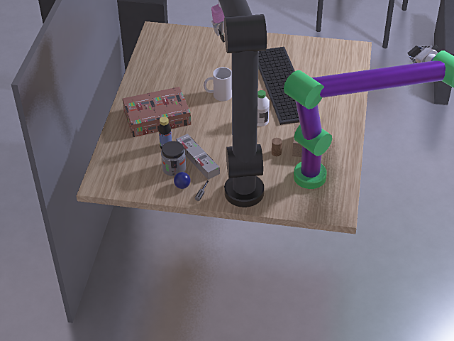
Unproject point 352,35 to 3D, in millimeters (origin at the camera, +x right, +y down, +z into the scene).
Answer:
(686, -741, 4784)

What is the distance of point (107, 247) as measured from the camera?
147.16 inches

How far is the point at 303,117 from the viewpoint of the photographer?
271.1 centimetres

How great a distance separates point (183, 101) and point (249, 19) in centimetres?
79.3

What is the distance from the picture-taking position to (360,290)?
356.3 centimetres

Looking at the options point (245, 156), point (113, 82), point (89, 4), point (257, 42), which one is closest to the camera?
point (257, 42)

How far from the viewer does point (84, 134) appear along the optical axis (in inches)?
131.29

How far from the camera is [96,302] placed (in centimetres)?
353.6

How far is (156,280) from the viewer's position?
3.609 m

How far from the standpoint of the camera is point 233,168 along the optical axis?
2772mm

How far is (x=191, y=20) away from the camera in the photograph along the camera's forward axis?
16.049ft

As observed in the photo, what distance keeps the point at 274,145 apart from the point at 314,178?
7.63 inches

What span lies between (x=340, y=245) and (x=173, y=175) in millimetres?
1052

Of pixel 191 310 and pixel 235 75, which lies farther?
pixel 191 310

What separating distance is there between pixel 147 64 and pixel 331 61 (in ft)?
2.374

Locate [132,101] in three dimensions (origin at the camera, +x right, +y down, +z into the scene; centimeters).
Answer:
(-34.4, -24.9, 317.1)

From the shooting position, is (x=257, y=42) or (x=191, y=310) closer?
(x=257, y=42)

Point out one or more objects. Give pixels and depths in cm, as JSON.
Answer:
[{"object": "bottle", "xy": [262, 109], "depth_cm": 310.3}, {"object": "mug", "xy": [220, 84], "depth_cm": 320.4}]
